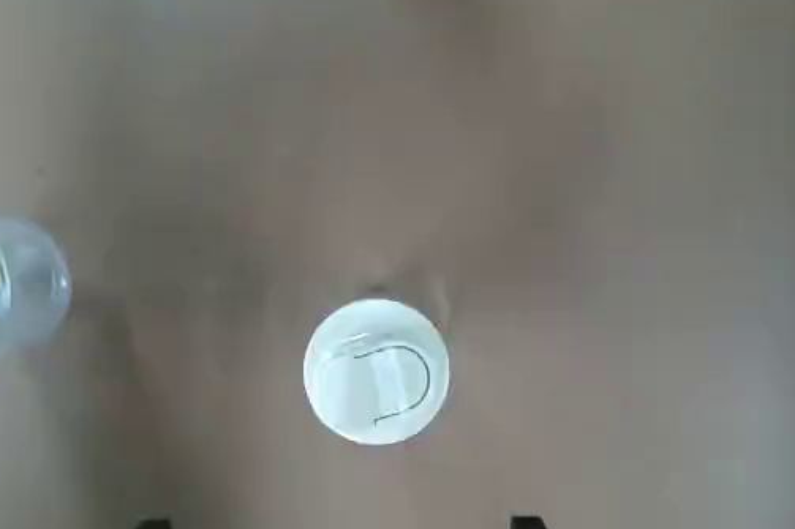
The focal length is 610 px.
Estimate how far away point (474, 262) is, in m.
0.463
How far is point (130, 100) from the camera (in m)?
0.459
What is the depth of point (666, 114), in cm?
45.7
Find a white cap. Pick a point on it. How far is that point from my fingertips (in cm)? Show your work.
Where the fingertips would meet: pixel (347, 524), depth ≈ 15.6 cm
White cap: pixel (376, 359), depth ≈ 21.7 cm
Ahead = object depth - fingertip depth = 21.7 - 15.6 = 6.1 cm
Right of the fingertips ≈ 0.7 cm
Down from the fingertips ≈ -3.7 cm
Straight-line distance = sqrt(ahead^2 + right^2 + down^2) = sqrt(6.1^2 + 0.7^2 + (-3.7)^2) = 7.2 cm
